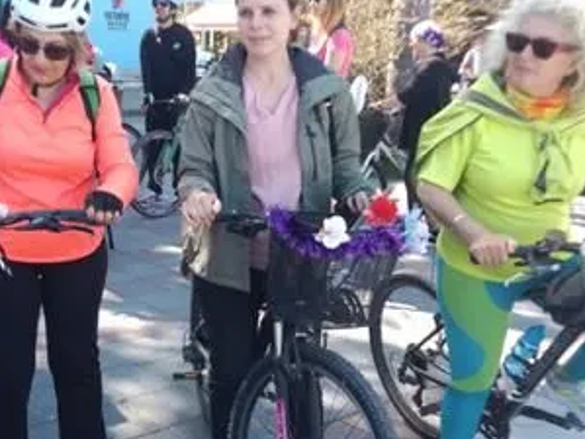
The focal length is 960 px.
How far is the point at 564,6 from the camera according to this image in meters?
3.15

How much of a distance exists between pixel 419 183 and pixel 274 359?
2.49 ft

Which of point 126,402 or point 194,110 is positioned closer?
point 194,110

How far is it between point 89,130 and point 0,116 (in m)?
0.28

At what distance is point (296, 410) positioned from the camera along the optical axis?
3013 millimetres

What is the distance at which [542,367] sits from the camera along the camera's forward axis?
340 centimetres

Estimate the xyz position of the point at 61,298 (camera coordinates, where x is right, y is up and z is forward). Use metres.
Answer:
(-0.77, -0.26, 3.12)

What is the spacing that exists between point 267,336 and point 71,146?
0.97 m

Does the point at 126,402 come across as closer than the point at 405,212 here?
No

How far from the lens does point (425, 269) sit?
21.1ft

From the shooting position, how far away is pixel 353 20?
1288cm

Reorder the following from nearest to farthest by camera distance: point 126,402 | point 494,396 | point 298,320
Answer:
point 298,320 < point 494,396 < point 126,402

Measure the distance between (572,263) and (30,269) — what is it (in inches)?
67.4

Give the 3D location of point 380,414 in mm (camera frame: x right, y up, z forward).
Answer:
(253, -567, 2815)

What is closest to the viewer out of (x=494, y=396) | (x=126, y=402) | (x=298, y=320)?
(x=298, y=320)

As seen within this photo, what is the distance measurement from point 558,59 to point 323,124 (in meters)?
0.75

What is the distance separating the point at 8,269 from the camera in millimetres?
3005

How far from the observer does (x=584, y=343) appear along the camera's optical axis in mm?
3338

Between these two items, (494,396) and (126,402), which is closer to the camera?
(494,396)

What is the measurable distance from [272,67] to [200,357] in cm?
164

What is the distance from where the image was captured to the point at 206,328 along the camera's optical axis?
3.32 metres

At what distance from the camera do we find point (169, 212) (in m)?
8.67

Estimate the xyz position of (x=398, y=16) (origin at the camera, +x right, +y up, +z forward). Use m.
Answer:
(1.18, 2.31, 11.32)
